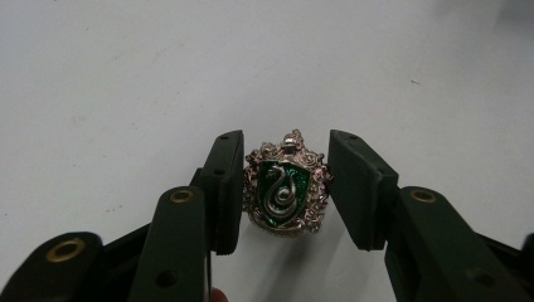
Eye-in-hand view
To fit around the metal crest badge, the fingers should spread 2.9cm.
